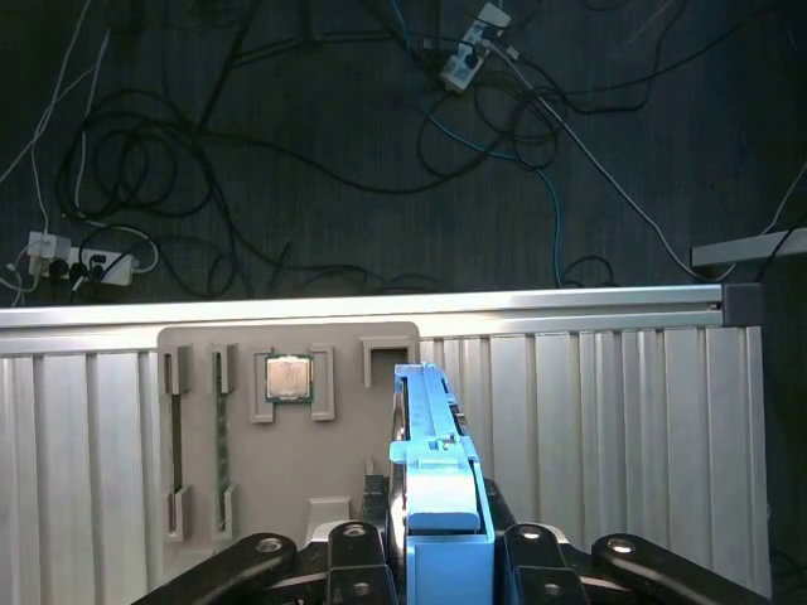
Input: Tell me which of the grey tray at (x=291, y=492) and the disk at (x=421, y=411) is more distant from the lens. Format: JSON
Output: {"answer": "grey tray"}
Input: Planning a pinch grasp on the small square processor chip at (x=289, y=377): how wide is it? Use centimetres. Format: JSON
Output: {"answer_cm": 3.5}
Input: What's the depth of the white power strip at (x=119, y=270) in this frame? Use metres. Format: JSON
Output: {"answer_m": 1.162}
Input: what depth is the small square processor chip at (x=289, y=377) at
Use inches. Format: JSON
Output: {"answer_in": 15.3}
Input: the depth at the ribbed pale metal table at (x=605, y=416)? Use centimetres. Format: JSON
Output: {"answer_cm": 43.1}
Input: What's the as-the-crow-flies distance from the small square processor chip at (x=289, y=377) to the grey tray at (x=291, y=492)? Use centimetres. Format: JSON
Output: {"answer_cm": 9.3}
